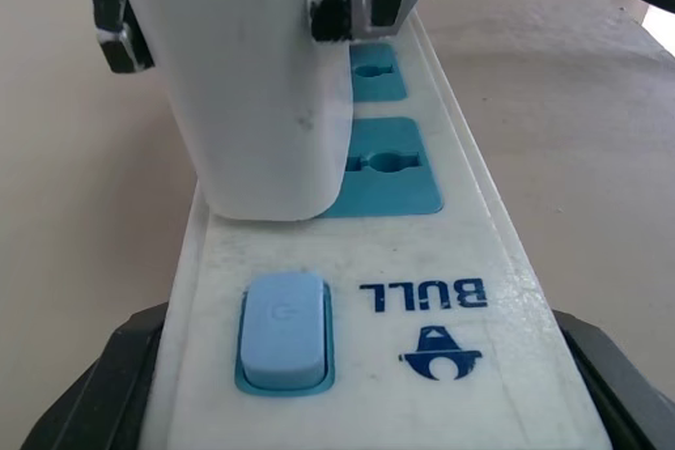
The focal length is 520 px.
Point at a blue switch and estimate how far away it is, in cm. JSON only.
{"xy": [284, 334], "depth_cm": 6.9}
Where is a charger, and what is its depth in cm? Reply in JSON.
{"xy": [253, 94], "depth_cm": 6.7}
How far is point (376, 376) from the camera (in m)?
0.067
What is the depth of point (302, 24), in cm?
6.0
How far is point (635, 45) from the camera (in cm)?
20.9
